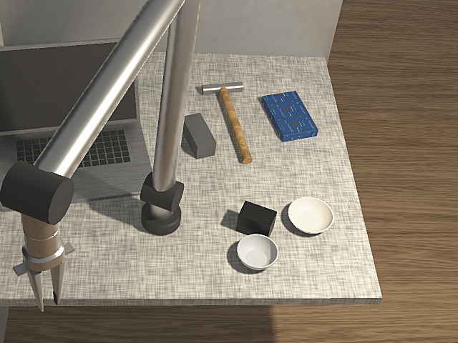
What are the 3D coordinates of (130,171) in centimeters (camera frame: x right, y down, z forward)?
(-23.6, -0.1, 180.4)

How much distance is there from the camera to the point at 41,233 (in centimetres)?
105.9

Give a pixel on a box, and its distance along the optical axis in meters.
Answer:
[255, 219], 1.678 meters

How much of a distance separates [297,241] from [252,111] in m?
0.441

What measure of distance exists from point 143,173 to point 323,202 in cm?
43.5

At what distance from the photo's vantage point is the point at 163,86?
1.464 metres

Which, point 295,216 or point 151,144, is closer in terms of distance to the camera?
point 295,216

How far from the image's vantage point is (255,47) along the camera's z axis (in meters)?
2.148

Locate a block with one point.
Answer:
(199, 136)

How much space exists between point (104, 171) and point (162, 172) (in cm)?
26.3

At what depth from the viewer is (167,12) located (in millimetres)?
1225

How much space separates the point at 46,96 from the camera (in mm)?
1834

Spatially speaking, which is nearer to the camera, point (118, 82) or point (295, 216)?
point (118, 82)

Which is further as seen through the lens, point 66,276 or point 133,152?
point 133,152

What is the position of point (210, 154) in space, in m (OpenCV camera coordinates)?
(-0.046, -0.042, 1.875)

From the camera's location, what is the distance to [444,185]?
2.746 m

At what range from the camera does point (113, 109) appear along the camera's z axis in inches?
44.46

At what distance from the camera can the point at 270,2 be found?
6.686 ft

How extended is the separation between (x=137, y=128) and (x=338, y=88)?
4.448 feet
